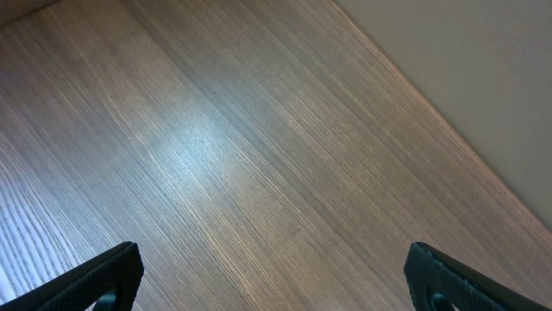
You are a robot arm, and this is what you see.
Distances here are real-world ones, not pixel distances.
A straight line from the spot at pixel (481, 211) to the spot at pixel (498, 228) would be 3.2 cm long.
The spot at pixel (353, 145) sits 40.1 cm from the camera.
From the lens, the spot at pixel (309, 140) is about 39.7 cm away.
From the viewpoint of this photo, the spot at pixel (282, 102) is 40.8 cm away.
